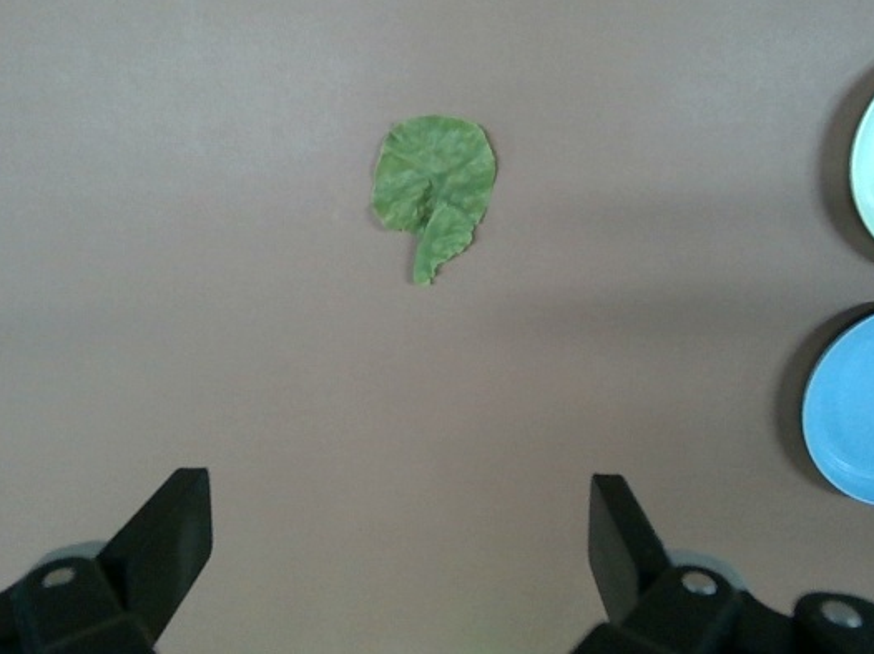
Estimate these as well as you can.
Counting only the direction the gripper points, the leaf @ [434, 173] is ahead of the jaw tips by forty-one centimetres.
Along its own axes, the gripper should go toward the leaf @ [434, 173] by zero centimetres right and ten centimetres up.
